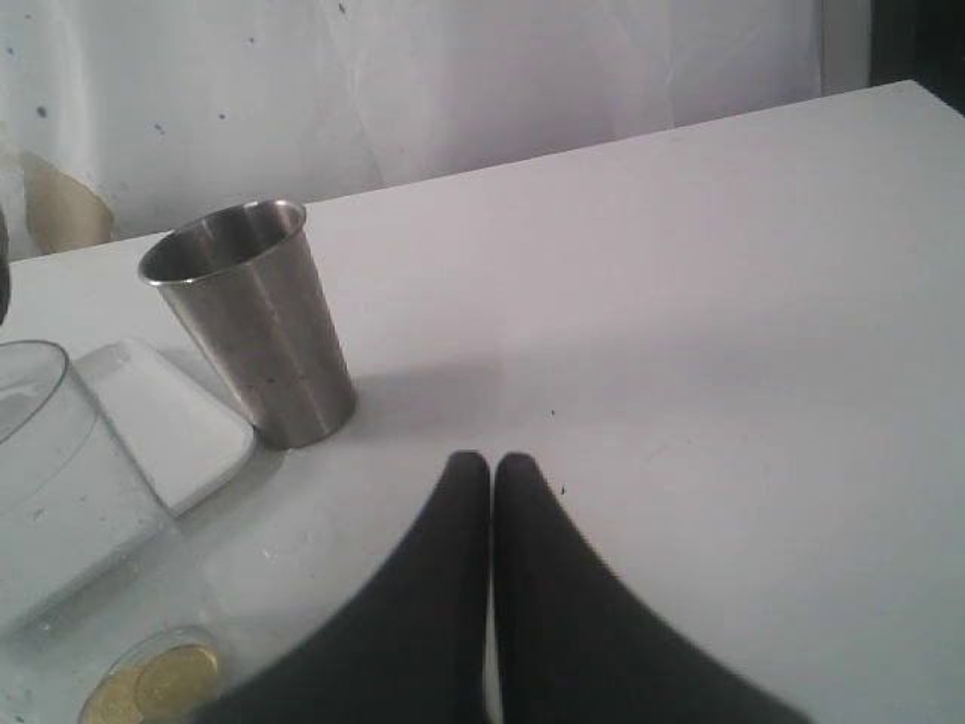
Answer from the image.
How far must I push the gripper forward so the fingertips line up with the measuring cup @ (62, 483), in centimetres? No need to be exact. 11 cm
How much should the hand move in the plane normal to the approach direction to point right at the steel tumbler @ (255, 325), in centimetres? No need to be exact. Left: 12 cm and down: 6 cm
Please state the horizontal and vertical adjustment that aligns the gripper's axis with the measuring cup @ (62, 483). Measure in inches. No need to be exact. Left: 5 in and down: 2 in
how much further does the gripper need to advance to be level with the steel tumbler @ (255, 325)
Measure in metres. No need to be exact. 0.28 m
